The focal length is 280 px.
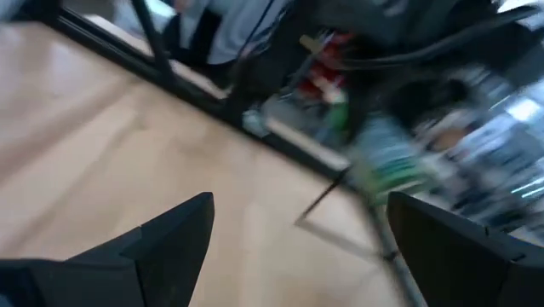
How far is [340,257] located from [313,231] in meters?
0.055

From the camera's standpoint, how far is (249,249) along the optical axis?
0.329 metres

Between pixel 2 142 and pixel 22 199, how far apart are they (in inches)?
2.86

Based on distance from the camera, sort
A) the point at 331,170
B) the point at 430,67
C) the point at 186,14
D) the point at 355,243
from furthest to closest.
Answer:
the point at 186,14, the point at 331,170, the point at 355,243, the point at 430,67

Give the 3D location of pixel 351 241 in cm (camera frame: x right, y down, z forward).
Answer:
(13.7, 15.2, 47.2)

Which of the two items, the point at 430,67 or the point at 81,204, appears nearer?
the point at 430,67

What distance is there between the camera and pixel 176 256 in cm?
7.5

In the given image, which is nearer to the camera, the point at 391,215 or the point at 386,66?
the point at 391,215

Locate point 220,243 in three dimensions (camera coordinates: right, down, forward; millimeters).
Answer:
(-59, 102, 311)

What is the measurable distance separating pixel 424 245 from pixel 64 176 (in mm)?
310

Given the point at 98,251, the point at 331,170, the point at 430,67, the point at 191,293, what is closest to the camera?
the point at 98,251

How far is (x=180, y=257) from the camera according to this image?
77 millimetres

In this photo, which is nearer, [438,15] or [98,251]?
[98,251]

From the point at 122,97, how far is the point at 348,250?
43.3 cm

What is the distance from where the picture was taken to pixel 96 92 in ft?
1.307

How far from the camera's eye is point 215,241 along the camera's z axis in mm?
310

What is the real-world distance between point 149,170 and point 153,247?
0.301 metres

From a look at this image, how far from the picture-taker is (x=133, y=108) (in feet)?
1.376

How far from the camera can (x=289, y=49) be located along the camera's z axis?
0.490 metres

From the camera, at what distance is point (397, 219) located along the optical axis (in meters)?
0.098

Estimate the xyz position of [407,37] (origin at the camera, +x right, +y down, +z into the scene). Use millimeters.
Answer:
(103, -88, 207)

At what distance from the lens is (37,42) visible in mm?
412

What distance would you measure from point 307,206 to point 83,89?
0.389 metres
